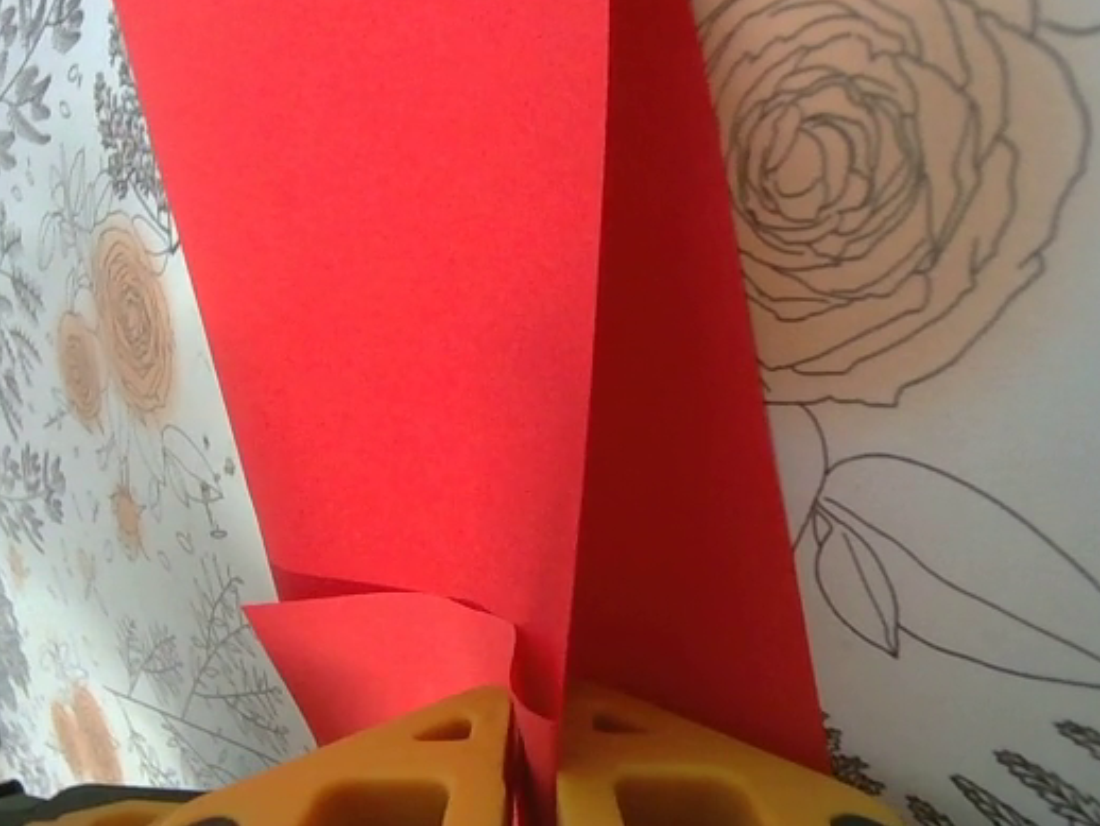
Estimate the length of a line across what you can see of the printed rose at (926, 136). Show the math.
Real size ≈ 2.5 cm
Edge pixels: (726, 175), (1080, 107)
Size in pixels = √((1080 − 726)² + (175 − 107)²) = 360 px
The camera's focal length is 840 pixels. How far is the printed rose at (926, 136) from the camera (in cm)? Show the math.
Distance = focal length × real size ÷ size in pixels = 840 × 2.5 ÷ 360 = 5.8 cm
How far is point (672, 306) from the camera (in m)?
0.075
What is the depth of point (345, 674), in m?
0.133
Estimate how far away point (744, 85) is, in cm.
6.8
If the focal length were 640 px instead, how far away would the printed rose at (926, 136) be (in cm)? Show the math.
Distance = focal length × real size ÷ size in pixels = 640 × 2.5 ÷ 360 = 4.4 cm
